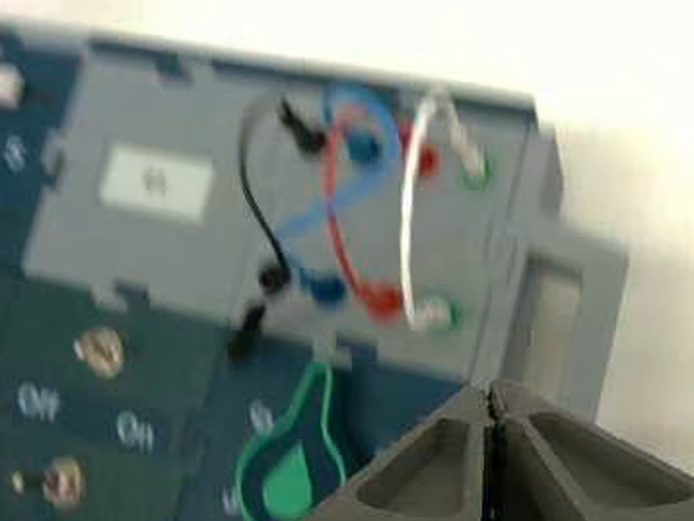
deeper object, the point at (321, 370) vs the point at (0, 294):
The point at (0, 294).
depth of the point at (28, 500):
33cm.
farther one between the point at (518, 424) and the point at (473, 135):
The point at (473, 135).
